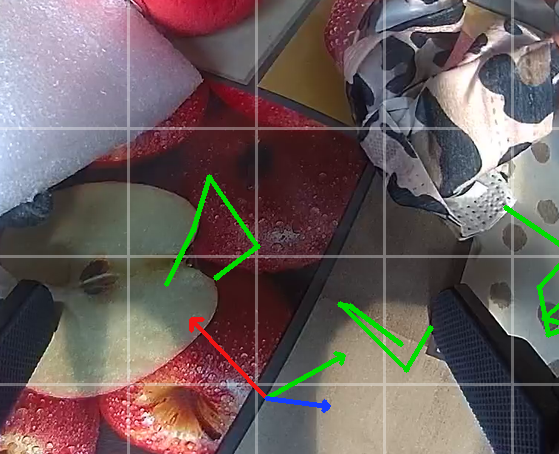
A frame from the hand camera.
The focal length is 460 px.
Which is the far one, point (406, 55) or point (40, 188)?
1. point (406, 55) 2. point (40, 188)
1. point (406, 55)
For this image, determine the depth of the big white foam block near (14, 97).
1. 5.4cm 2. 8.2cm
2. 8.2cm
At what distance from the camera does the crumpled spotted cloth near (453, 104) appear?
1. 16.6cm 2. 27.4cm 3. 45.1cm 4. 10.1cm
4. 10.1cm
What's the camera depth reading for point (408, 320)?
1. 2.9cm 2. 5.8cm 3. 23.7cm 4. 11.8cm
4. 11.8cm
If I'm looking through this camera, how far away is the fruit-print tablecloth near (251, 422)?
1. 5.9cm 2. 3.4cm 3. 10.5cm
3. 10.5cm
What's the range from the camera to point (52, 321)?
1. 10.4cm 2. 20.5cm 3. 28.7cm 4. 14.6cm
1. 10.4cm
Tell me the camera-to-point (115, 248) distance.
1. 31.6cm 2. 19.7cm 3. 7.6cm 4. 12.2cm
4. 12.2cm
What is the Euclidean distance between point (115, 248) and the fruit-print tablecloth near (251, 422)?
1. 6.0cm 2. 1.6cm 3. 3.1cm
1. 6.0cm
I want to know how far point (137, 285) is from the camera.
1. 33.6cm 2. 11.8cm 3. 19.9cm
2. 11.8cm
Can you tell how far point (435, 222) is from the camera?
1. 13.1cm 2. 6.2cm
1. 13.1cm
